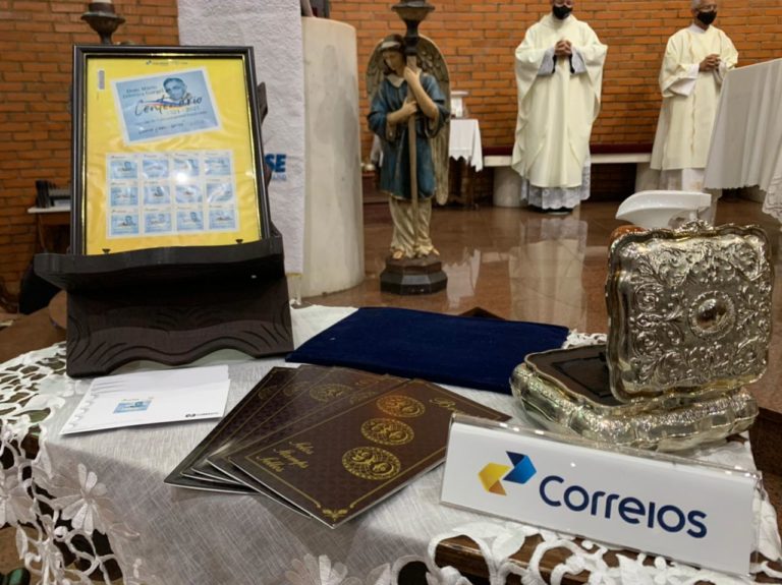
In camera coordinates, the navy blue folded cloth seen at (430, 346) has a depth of 39.9 inches.
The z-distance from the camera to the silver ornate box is 27.6 inches.
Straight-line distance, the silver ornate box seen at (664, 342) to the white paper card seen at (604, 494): 5.8 inches.
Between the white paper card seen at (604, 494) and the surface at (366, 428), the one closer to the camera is the white paper card seen at (604, 494).
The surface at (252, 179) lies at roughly 41.0 inches from the camera.
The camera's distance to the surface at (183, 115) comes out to 40.8 inches.
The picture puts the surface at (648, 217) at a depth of 31.0 inches.
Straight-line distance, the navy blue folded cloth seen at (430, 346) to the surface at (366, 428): 10.0 inches.
